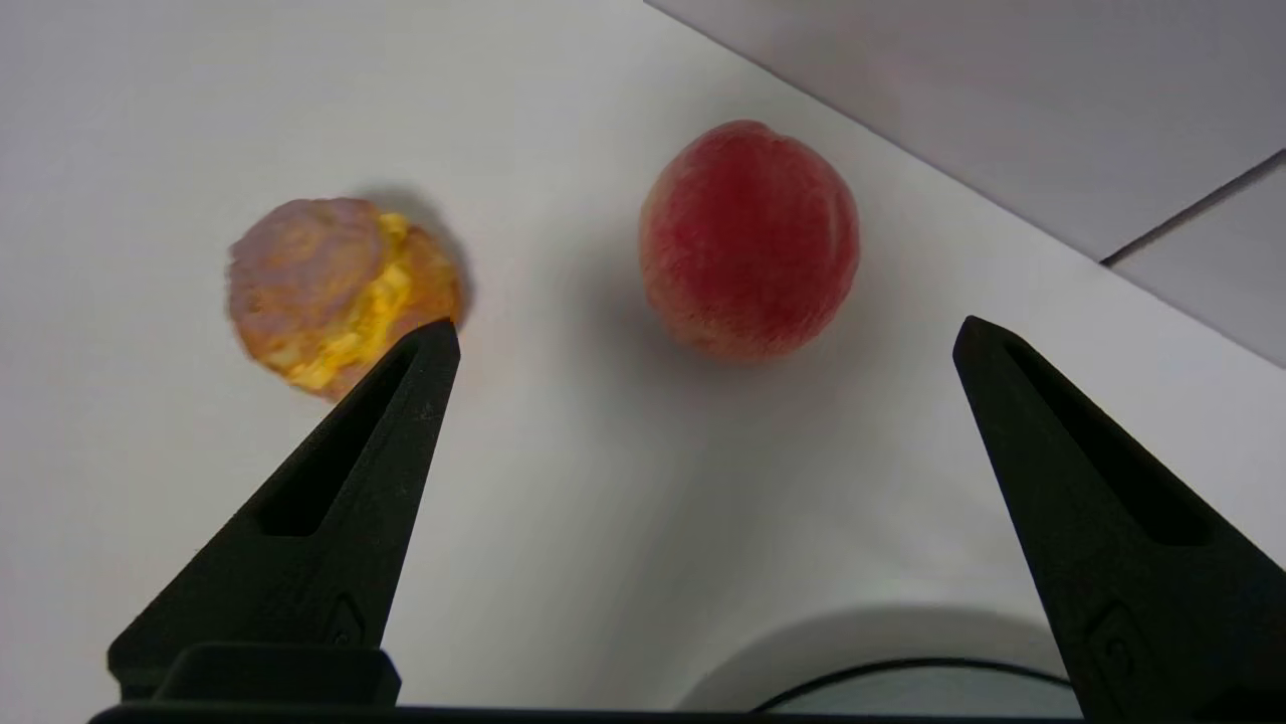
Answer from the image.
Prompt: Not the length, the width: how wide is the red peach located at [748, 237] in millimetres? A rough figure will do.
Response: 70 millimetres

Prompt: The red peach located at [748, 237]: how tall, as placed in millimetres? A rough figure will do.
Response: 88 millimetres

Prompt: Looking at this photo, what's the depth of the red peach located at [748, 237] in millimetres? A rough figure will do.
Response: 188 millimetres

